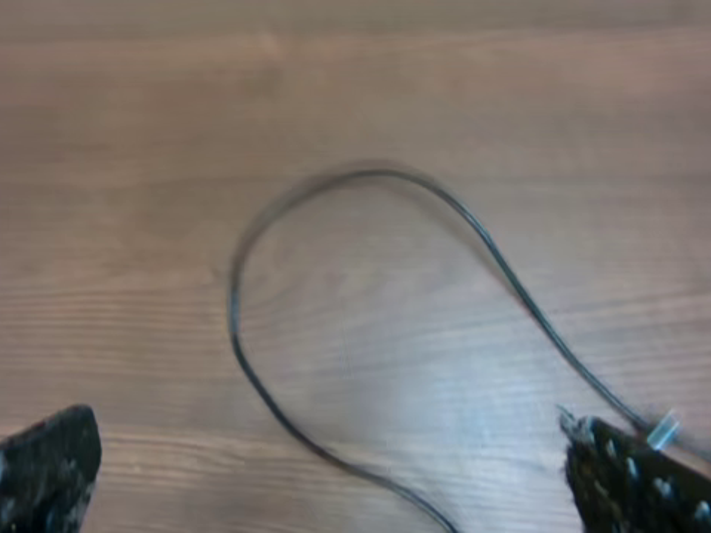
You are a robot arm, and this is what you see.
lens-to-spot at pixel (138, 433) distance:
336 mm
lens-to-spot at pixel (338, 455) distance:
324 mm
lens-to-spot at pixel (14, 314) distance:
377 mm
lens-to-spot at pixel (276, 336) distance:
358 mm
